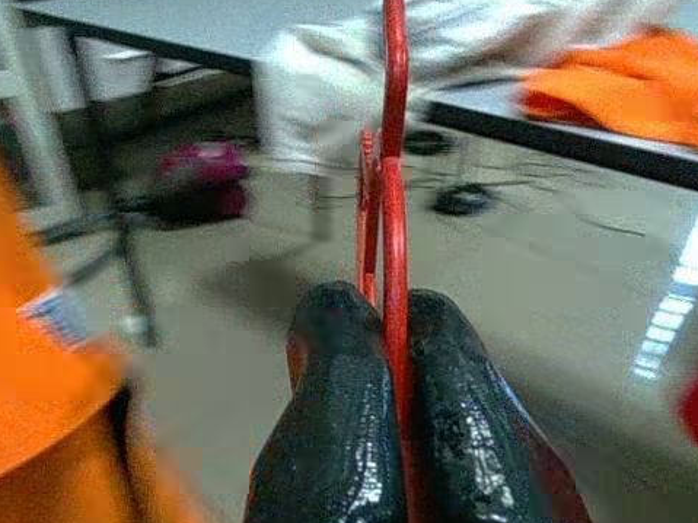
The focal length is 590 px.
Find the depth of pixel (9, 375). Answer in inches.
That's 8.7 in.

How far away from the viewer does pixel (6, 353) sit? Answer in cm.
It's about 22.2 cm away.

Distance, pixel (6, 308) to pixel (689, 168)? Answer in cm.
About 41.5 cm, straight-line.

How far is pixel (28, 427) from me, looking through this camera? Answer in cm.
It's 21.8 cm away.

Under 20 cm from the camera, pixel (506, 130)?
No

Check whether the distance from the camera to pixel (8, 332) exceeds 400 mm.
No

